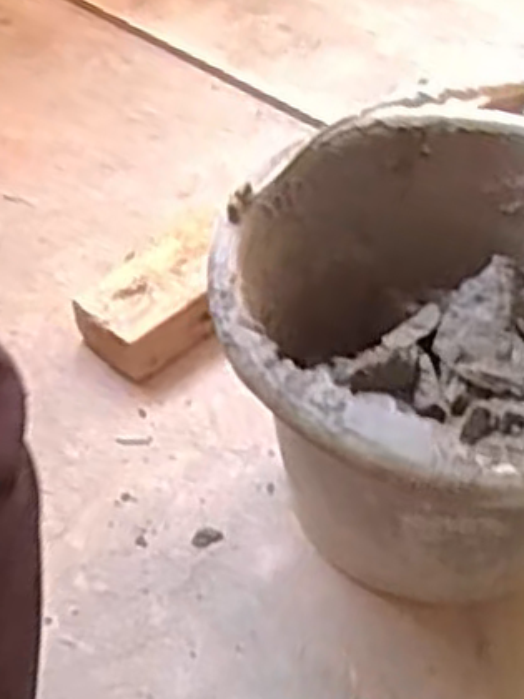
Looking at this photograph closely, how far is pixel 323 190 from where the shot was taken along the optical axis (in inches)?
21.99

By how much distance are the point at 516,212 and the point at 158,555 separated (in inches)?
10.70

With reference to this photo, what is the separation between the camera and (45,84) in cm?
88.8

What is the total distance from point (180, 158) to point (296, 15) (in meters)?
0.227

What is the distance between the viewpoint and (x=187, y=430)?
0.629 meters

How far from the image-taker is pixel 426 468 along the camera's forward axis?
0.405m

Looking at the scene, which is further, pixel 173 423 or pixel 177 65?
pixel 177 65

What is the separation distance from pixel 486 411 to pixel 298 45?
515mm

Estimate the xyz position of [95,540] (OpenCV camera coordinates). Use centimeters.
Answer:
(-9.1, 10.4, 57.5)

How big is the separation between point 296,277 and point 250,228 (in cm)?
6.8

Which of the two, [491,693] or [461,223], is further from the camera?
[461,223]

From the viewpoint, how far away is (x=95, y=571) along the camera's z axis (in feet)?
1.843

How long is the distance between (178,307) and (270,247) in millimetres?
125

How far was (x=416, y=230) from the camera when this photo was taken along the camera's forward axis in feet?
1.997

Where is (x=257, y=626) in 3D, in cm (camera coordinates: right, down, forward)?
(-0.3, 14.4, 54.3)

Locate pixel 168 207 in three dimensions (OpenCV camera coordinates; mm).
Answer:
(-68, -104, 775)

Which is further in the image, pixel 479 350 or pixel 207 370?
pixel 207 370

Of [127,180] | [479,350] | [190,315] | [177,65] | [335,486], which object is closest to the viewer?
[335,486]

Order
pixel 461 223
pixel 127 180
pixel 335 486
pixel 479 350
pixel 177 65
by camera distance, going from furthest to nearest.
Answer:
pixel 177 65 → pixel 127 180 → pixel 461 223 → pixel 479 350 → pixel 335 486

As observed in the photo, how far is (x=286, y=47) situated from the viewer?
0.921 m

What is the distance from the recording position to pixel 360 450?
0.412 m

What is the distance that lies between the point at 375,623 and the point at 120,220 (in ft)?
1.176

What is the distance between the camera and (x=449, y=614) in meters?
0.544
